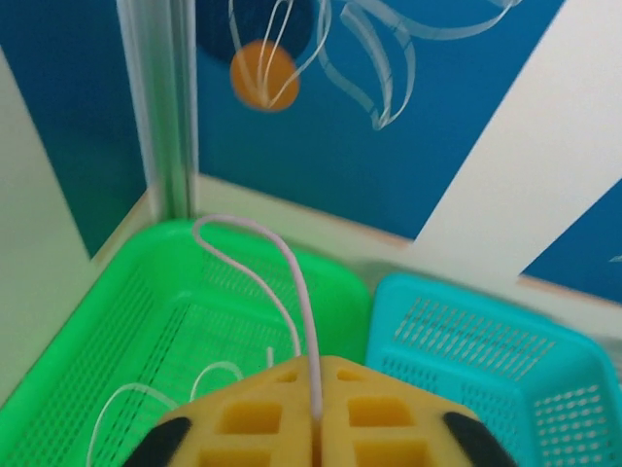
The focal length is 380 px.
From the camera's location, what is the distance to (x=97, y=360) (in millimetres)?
341

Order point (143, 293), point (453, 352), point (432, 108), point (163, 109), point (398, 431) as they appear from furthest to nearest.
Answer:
1. point (453, 352)
2. point (143, 293)
3. point (163, 109)
4. point (432, 108)
5. point (398, 431)

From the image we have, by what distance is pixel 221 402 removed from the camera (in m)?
0.069

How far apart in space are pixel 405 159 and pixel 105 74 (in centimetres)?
24.9

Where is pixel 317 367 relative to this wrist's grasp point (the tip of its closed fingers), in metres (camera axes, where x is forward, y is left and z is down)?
(-0.020, 0.000, -0.009)

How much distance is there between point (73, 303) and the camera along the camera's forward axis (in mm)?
319

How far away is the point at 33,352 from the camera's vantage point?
286mm

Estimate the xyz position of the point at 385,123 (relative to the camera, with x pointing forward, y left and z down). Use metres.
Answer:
(0.326, -0.063, -0.094)

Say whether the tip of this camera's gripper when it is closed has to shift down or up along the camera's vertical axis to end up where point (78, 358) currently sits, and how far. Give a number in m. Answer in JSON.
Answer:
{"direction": "down", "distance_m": 0.069}

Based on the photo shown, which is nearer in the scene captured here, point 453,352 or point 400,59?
point 400,59

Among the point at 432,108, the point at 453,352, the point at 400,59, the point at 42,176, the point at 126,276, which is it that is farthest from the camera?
the point at 453,352

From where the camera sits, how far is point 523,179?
0.336 meters

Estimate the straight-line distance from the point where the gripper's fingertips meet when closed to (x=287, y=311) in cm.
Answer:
36.3

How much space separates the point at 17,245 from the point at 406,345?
391 mm

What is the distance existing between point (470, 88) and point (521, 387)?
1.183ft

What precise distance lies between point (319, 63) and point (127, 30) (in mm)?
142

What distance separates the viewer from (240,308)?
0.453 metres

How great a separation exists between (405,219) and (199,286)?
249mm

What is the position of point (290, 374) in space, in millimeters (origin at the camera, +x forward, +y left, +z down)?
(82, 5, 30)

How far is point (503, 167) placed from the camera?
0.331 meters

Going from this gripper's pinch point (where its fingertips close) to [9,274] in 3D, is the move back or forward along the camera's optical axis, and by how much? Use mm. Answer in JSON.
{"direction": "forward", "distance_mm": 144}

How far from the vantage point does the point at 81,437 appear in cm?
33.2

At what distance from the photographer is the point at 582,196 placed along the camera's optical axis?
334 mm

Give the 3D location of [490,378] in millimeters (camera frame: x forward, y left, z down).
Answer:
(457, -215, 176)

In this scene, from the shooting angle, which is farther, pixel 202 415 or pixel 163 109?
pixel 163 109

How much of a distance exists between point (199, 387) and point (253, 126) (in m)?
0.267

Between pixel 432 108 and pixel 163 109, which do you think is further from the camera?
pixel 163 109
